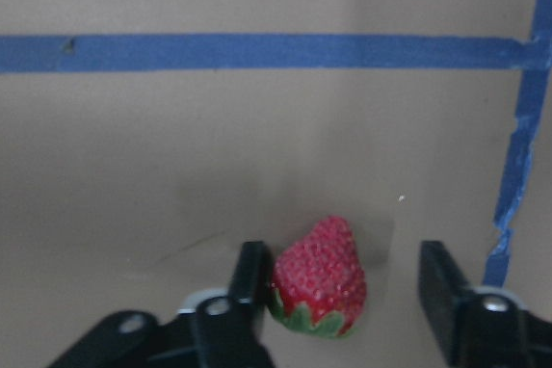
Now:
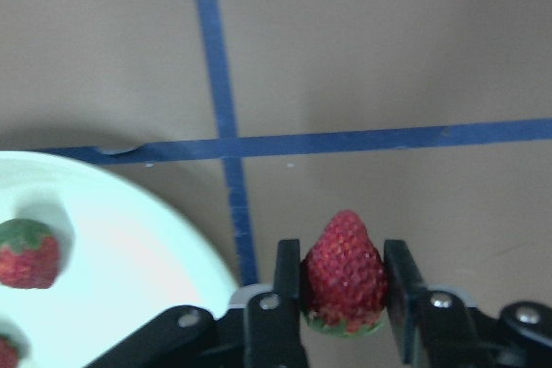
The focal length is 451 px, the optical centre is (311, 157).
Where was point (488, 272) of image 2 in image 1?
[181, 275]
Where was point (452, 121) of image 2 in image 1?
[81, 30]
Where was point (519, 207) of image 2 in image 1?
[215, 178]
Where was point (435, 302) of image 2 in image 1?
on the gripper
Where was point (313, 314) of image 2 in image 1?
moved
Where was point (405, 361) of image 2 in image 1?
on the gripper
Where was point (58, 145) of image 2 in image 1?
out of view
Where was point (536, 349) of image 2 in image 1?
on the gripper
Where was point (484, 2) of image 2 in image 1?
out of view
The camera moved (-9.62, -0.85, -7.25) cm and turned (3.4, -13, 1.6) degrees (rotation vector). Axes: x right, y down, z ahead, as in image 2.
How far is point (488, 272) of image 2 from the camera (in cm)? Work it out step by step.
Same point in image 1: (181, 275)
Lens distortion: small
Without the rotation = (181, 275) rotated by (-3.4, 13, -1.6) degrees = (289, 301)
Disparity in x = 289 - 488 = -199 px
Pixels from centre = 289 - 311 = -22 px
Depth = (focal length × move right - pixels from centre × move ahead) / disparity = (451 × (-9.62) - (-22) × (-7.25)) / (-199) = (-4338.62 - 159.5) / (-199) = -4498.12 / (-199) = 22.6 cm
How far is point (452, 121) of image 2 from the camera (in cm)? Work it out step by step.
Same point in image 1: (81, 30)
Lens distortion: small
Without the rotation = (81, 30) rotated by (-3.4, 13, -1.6) degrees = (198, 72)
Disparity in x = 198 - 452 = -254 px
Pixels from centre = 198 - 311 = -113 px
Depth = (focal length × move right - pixels from centre × move ahead) / disparity = (451 × (-9.62) - (-113) × (-7.25)) / (-254) = (-4338.62 - 819.25) / (-254) = -5157.87 / (-254) = 20.3 cm
